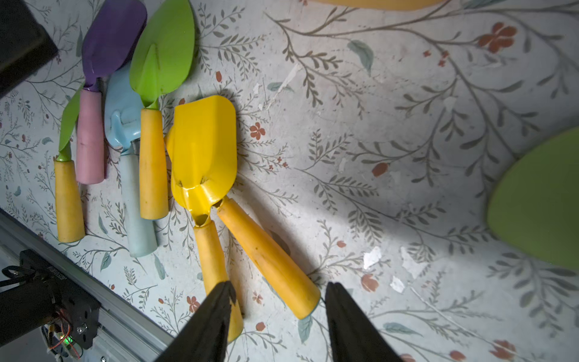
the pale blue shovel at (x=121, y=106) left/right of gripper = left
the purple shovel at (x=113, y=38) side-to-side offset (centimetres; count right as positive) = -18.0
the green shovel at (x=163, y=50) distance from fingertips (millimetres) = 212
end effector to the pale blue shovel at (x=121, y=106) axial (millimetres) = 164
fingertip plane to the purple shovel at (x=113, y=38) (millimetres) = 191
